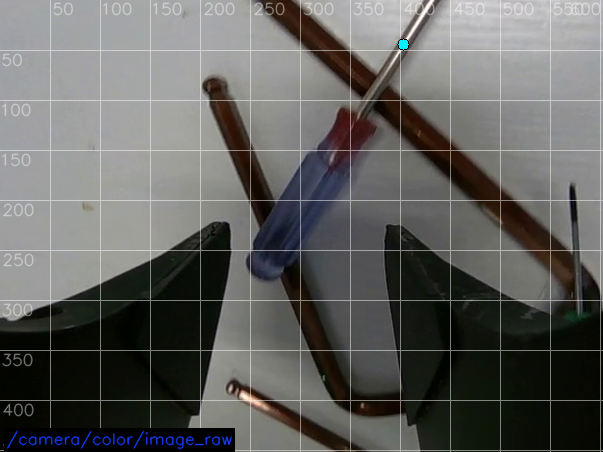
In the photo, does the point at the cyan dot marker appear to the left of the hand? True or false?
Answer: False.
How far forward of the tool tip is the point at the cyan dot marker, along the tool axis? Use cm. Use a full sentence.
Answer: The point at the cyan dot marker lies ahead of the gripper tips, along the gripper axis, by 5.1 centimetres.
